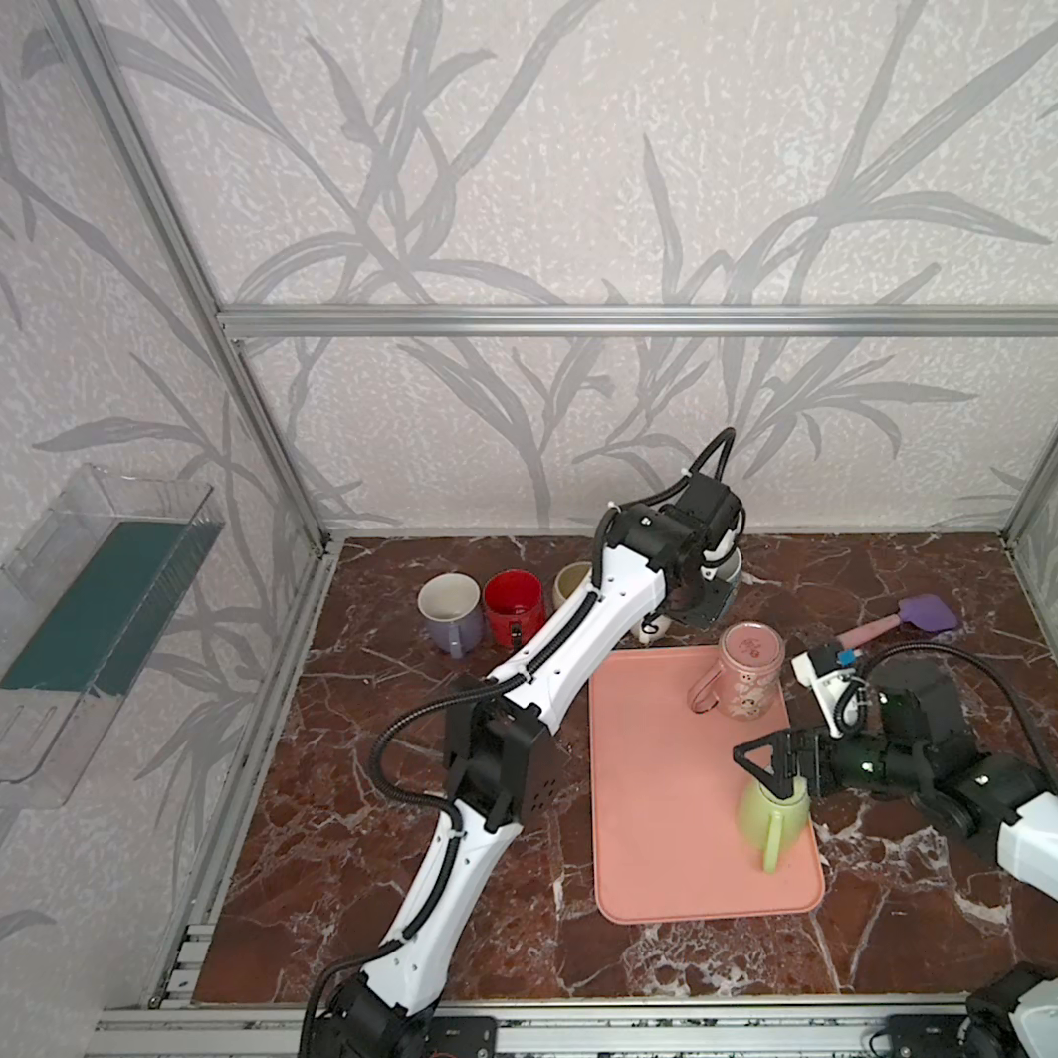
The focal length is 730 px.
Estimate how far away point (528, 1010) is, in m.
0.799
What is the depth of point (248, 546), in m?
1.090
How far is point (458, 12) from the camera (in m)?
0.737
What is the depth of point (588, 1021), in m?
0.788
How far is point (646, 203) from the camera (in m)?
0.882
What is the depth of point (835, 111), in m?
0.806
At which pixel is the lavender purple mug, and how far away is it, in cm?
(450, 602), 106.1 cm
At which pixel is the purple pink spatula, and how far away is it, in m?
(929, 612), 1.140 m
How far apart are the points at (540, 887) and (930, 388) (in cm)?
87.5
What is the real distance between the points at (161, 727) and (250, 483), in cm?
38.4
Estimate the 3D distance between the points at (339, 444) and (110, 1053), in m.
0.811
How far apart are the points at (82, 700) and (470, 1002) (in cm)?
49.0
